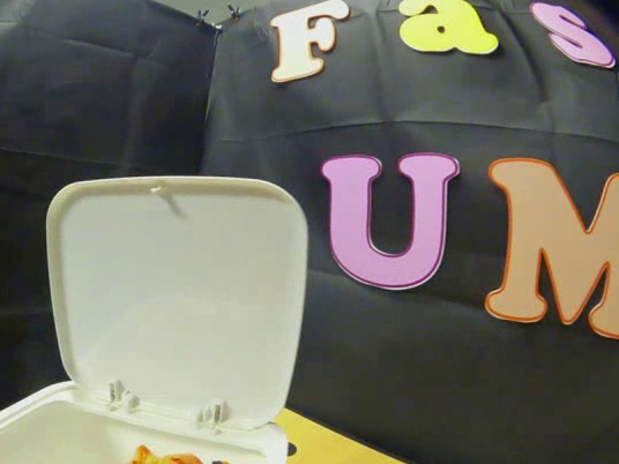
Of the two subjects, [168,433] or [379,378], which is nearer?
[168,433]

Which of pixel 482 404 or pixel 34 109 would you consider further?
pixel 34 109

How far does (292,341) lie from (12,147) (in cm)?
99.9

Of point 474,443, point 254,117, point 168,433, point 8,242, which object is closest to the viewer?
point 168,433

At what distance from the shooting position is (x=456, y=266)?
25.83 inches

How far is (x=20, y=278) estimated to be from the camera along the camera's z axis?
2.719ft

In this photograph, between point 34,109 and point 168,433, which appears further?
point 34,109

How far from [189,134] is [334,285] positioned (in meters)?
0.798

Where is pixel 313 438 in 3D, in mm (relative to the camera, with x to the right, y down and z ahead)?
(34, 421, 618)

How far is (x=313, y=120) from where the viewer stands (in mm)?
931

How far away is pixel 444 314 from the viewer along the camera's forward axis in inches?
25.47

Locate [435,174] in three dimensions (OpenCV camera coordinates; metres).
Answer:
(0.249, -0.134, 0.707)

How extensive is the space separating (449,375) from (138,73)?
4.093 feet

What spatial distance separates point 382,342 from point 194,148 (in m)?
0.934

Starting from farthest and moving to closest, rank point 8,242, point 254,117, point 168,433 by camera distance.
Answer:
point 254,117 > point 8,242 > point 168,433

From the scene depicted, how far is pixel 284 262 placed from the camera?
0.762 feet

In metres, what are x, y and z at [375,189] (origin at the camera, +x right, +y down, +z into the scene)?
(0.141, -0.103, 0.788)

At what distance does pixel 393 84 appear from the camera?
814mm

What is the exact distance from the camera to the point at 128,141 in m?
1.059

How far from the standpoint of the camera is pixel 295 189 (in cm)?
91.7

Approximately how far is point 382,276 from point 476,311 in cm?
20.0

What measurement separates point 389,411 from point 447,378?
0.457ft

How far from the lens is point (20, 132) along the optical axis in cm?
80.0
